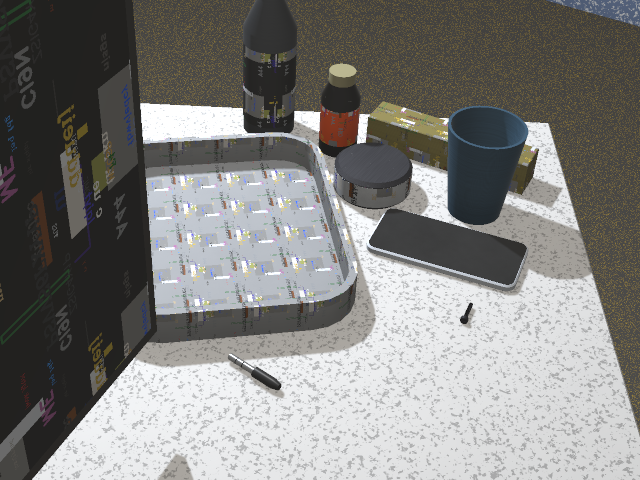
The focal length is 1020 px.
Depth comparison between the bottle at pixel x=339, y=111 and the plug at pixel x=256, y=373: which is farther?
bottle

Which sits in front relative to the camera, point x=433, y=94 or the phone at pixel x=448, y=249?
phone at pixel x=448, y=249

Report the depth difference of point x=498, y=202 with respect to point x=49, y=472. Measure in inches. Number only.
10.3

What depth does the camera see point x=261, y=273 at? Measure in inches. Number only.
39.4

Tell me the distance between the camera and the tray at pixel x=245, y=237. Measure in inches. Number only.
41.1

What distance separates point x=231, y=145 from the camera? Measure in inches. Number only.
44.6

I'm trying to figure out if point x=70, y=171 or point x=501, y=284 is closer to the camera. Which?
point x=70, y=171

